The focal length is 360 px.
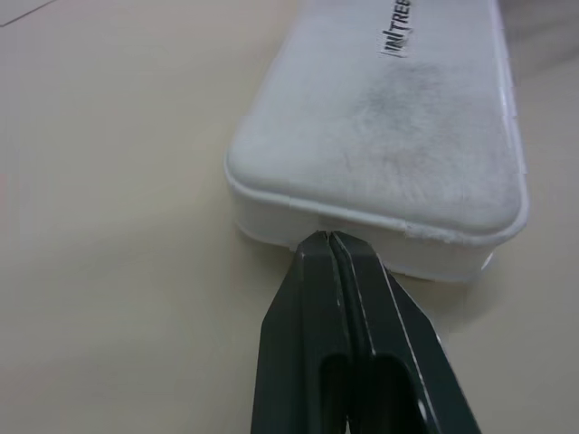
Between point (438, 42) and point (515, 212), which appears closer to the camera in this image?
point (515, 212)

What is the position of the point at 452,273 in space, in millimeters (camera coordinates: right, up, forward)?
(46, -16, 101)

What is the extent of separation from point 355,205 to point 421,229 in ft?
0.056

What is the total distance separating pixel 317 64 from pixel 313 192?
0.052 metres

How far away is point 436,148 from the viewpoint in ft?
0.322

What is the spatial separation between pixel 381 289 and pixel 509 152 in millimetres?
63

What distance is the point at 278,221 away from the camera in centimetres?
10.2

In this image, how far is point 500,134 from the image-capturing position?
10.1cm

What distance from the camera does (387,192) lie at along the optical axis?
9.1cm

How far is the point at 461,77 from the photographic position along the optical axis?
11.4 cm

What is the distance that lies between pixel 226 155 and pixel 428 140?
0.057 meters

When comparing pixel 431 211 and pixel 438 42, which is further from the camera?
pixel 438 42

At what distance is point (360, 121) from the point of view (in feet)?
0.342

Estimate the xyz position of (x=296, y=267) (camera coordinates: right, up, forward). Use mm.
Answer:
(1, -10, 76)

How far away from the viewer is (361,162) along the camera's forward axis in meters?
0.096

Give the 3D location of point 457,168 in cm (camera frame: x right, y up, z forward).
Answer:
(4.4, 1.3, 9.4)

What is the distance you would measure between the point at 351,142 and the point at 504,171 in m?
0.041

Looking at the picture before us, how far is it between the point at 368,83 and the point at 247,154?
1.84 inches

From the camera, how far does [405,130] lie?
102mm

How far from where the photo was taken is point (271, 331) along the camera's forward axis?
0.064 meters
